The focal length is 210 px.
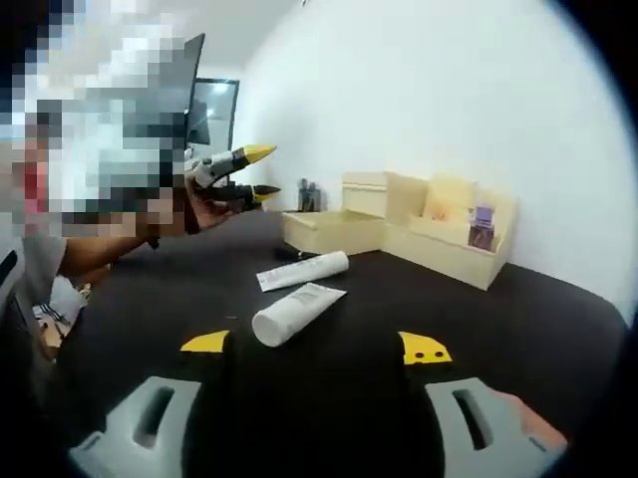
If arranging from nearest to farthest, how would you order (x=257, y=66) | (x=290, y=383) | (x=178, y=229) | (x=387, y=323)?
(x=290, y=383) → (x=387, y=323) → (x=178, y=229) → (x=257, y=66)

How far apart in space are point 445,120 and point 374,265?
42.9 centimetres

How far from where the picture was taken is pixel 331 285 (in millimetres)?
244

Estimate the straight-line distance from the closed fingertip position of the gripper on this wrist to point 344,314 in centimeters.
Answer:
6.3

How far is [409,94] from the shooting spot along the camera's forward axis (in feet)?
1.54

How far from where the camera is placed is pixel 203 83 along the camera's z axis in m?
1.85

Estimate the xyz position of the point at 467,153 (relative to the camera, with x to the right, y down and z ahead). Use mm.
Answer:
(359, -203, 381)

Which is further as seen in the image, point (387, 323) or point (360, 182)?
point (360, 182)

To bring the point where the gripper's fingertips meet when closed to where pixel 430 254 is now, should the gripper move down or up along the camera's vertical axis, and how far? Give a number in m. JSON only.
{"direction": "up", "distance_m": 0.030}

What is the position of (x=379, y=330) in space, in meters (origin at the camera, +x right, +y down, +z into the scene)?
(0.053, 0.078, 0.163)

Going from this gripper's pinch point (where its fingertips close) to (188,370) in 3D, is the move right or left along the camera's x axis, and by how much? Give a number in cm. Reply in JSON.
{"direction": "left", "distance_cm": 6.5}

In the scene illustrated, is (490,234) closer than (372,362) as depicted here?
No

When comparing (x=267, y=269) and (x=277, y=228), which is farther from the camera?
(x=277, y=228)

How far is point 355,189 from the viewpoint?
436 mm

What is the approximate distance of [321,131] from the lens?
33.26 inches

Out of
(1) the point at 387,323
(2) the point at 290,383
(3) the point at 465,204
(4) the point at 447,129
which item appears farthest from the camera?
(4) the point at 447,129

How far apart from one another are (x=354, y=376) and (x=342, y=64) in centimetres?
99.4

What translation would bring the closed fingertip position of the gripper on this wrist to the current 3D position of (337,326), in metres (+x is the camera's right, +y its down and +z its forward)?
(0.006, 0.019, 0.040)

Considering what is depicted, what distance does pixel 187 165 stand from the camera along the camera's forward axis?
0.890ft

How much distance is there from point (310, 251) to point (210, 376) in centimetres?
27.5

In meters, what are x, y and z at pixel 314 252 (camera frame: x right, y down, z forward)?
(-0.004, 0.021, 0.323)

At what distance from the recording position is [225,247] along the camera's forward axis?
0.36 meters

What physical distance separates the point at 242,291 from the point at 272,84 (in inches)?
62.97

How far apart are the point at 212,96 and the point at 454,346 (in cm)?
302.0

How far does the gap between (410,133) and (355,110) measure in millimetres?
266

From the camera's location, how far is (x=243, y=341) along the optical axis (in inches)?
5.54

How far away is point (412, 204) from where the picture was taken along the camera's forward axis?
40.5 centimetres
